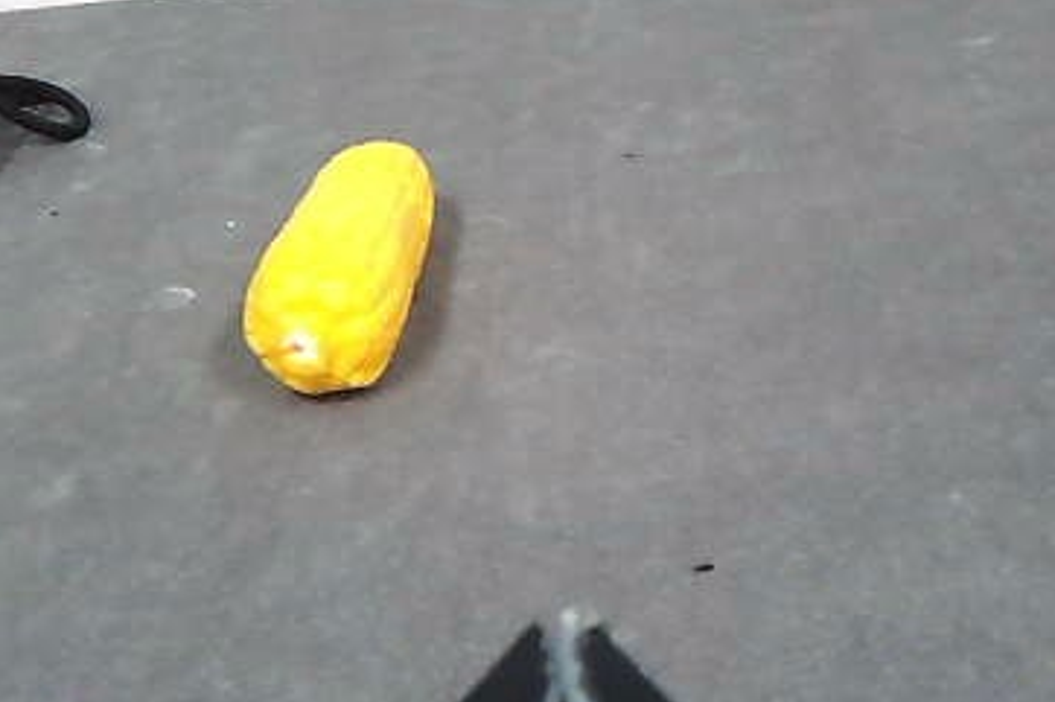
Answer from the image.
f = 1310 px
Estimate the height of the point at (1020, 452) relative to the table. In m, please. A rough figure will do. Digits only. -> 0.00
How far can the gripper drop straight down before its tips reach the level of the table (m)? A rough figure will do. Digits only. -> 0.11
